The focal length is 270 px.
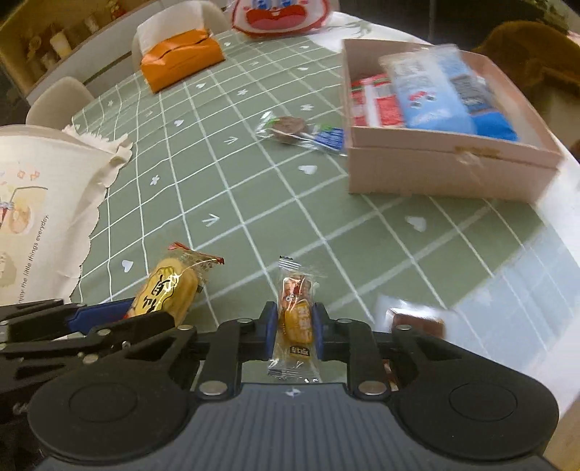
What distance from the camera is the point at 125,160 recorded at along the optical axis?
0.313 meters

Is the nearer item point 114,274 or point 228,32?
point 114,274

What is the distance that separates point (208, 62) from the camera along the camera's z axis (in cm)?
40.9

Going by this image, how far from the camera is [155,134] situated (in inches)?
13.08

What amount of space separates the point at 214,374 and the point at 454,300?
17.3cm

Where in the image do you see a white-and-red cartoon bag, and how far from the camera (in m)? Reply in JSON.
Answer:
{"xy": [279, 14], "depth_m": 0.388}

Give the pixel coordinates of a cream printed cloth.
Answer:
(39,210)

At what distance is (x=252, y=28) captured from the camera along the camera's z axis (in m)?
0.419

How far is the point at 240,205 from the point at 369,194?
113 millimetres

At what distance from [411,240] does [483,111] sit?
12.4cm

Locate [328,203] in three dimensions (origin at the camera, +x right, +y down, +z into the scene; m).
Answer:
(0.030, -0.034, 0.223)

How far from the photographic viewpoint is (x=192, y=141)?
30.1cm

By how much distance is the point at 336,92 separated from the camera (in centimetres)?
30.1

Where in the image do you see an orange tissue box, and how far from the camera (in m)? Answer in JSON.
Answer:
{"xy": [181, 58], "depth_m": 0.379}

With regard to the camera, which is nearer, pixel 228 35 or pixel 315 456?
pixel 315 456

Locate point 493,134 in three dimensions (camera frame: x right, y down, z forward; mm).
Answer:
(152, -83, 150)

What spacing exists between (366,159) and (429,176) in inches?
2.14

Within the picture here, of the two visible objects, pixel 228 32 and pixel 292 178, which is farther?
pixel 228 32

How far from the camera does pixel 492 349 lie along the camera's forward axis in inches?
5.69

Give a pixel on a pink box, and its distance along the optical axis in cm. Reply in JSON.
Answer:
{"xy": [435, 170], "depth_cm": 18.2}

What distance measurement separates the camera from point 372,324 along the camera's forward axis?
17.3 centimetres

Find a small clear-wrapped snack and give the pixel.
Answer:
(295, 315)

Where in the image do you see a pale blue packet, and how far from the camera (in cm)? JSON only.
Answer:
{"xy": [428, 94], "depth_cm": 18.5}
